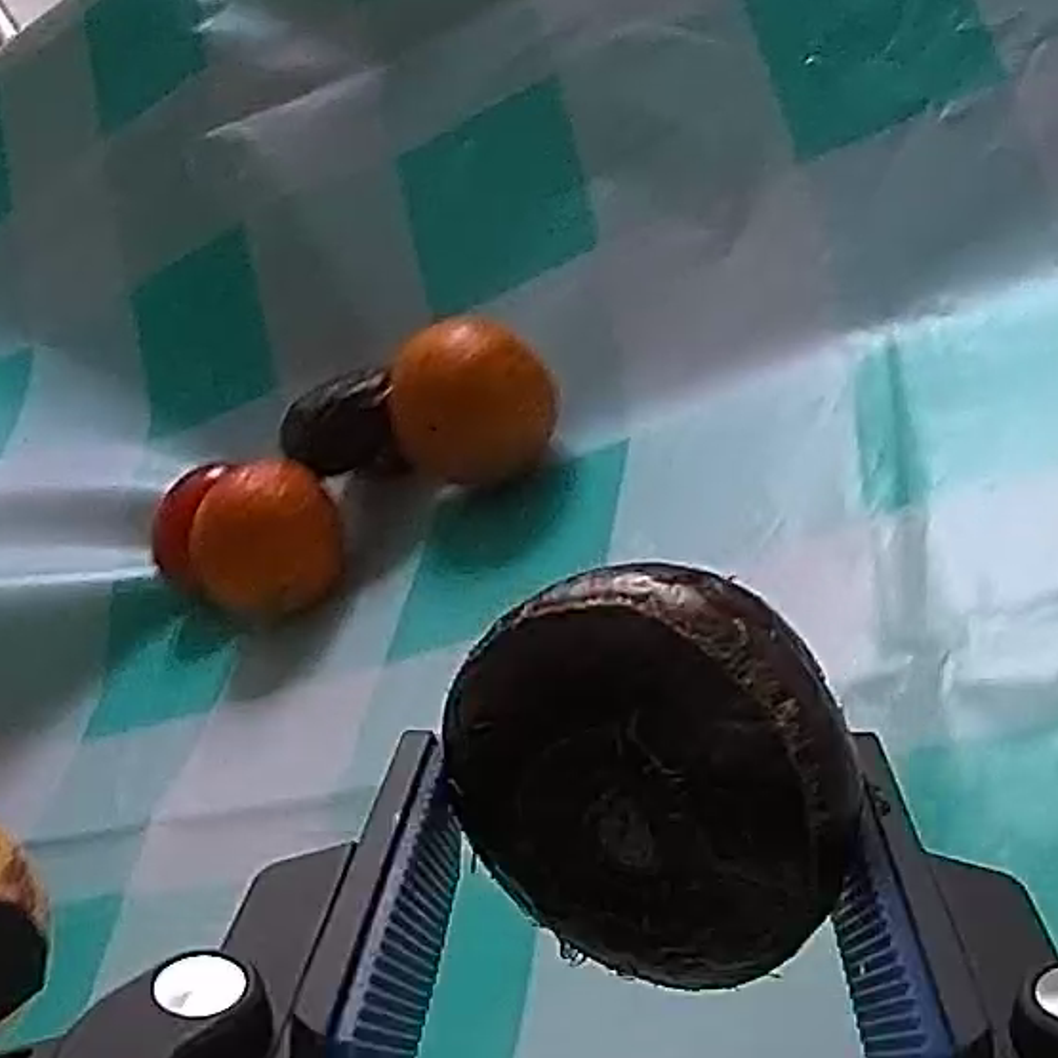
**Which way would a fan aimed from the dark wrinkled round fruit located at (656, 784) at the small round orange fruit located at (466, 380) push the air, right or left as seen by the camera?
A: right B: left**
B

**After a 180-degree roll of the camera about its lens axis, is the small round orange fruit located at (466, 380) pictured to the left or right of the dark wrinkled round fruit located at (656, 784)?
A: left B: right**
B

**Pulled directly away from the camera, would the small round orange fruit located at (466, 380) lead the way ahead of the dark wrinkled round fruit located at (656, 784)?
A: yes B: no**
A

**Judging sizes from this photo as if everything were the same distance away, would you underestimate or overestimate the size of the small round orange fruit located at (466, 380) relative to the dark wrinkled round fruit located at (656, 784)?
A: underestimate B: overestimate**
A

